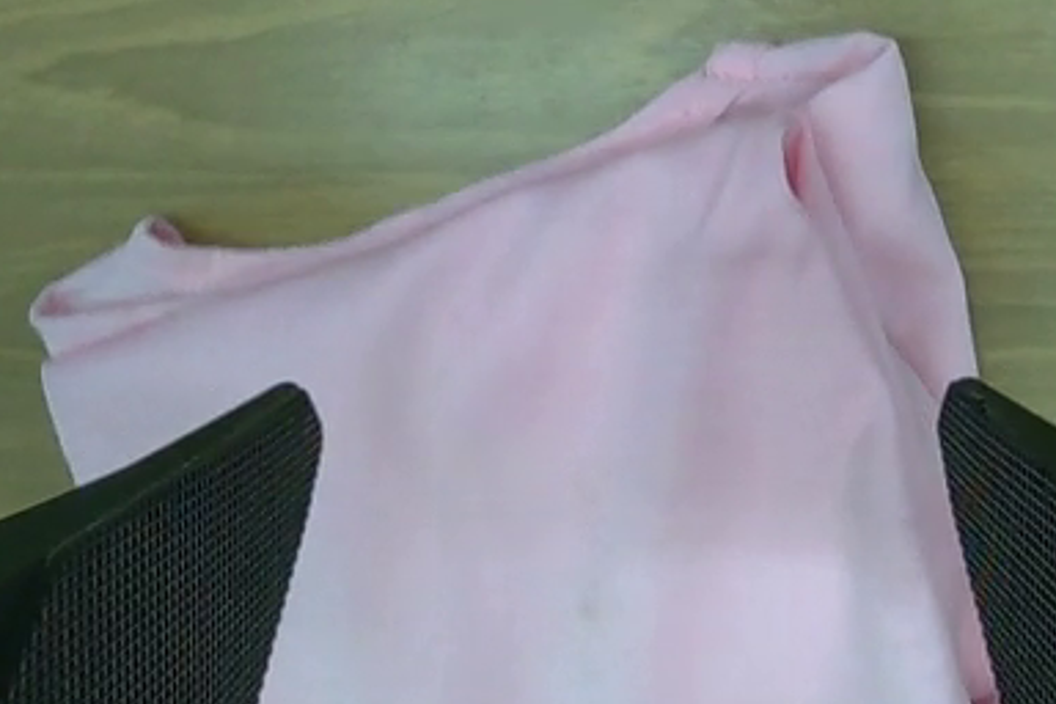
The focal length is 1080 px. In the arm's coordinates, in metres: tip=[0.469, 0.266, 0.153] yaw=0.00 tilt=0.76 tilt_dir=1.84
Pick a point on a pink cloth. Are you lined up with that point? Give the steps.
Pink cloth: pixel (631, 650)
Going straight down, the gripper lands at: (743, 289)
Offset right in the picture ≈ -0.030 m
Offset up in the picture ≈ -0.095 m
Picture right, in the arm's axes = (cos(yaw), sin(yaw)) = (cos(0.00), sin(0.00)) = (1.000, 0.000)
Picture up, in the arm's axes = (-sin(yaw), cos(yaw)) = (0.000, 1.000)
Move = offset right · picture right + offset up · picture up = -0.030 · (1.000, 0.000) + (-0.095) · (0.000, 1.000) = (-0.030, -0.095) m
Goal = tip + move = (0.469, 0.266) + (-0.030, -0.095) = (0.439, 0.171) m
Distance to move = √((-0.030)² + (-0.095)²) = 0.100 m
Lined up (within 0.02 m)? 0.100 ≥ 0.02, so no
